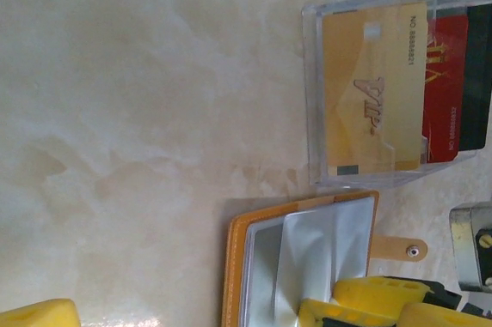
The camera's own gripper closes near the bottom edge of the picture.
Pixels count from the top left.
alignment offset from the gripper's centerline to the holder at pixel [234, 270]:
0.2 centimetres left, then 3.6 centimetres down
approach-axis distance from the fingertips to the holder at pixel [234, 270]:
6.6 centimetres
